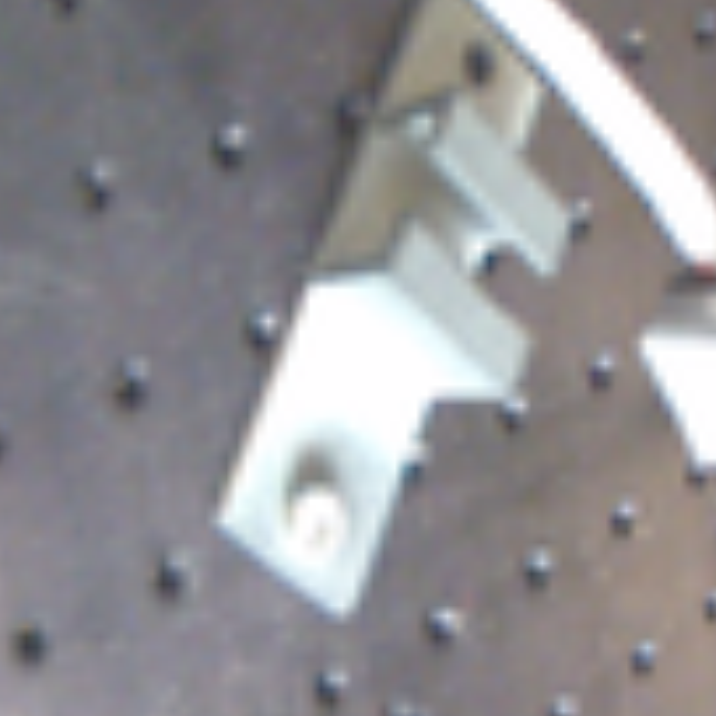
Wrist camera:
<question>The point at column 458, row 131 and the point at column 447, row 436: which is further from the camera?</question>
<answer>point at column 447, row 436</answer>
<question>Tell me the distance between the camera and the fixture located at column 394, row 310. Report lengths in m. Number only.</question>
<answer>0.177</answer>
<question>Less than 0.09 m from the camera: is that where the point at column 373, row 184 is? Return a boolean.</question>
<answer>False</answer>
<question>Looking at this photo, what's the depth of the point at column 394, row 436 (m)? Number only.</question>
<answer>0.196</answer>
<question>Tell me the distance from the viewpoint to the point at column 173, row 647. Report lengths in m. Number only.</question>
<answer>0.178</answer>
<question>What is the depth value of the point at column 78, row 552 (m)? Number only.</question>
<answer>0.171</answer>
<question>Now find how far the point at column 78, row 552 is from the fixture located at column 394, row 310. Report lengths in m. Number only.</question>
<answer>0.058</answer>
